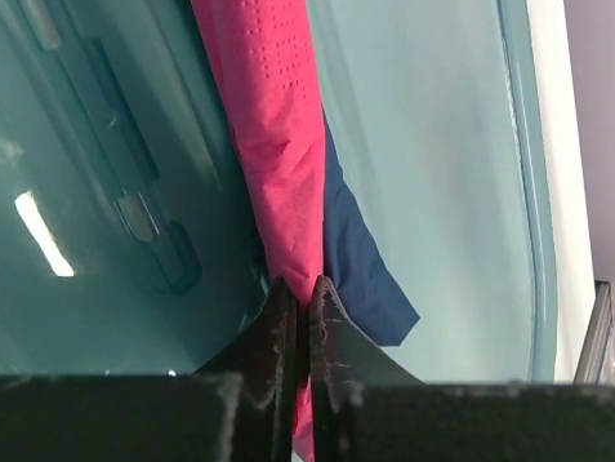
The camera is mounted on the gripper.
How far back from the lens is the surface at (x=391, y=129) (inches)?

approx. 10.2 inches

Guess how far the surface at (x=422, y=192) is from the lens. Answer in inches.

approx. 11.3 inches

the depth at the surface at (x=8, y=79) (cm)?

approx. 11.3 centimeters

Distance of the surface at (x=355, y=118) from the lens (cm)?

approx. 23.3 centimeters

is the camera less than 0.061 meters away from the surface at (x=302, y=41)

no

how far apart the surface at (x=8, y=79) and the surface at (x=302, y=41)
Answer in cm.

approx. 6.8 centimeters

